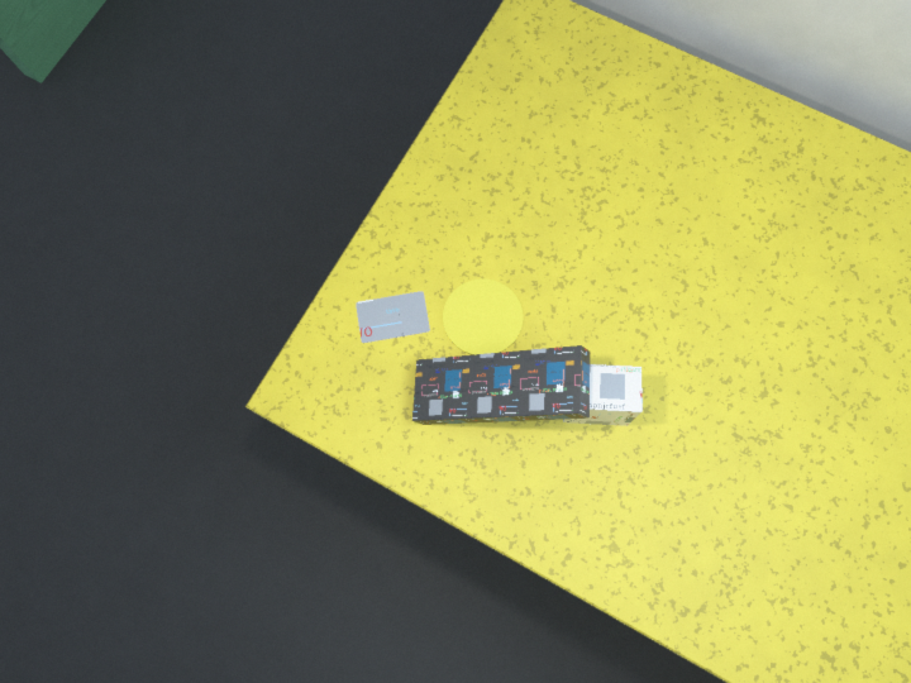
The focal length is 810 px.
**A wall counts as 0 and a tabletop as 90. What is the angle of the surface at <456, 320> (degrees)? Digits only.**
90

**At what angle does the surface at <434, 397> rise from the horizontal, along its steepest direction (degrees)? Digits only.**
28

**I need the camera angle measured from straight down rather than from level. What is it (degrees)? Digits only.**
16

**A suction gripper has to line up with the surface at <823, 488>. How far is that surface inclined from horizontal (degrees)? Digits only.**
0

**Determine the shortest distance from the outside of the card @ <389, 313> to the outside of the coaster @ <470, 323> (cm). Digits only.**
2

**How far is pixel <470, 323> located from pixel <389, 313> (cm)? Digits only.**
10

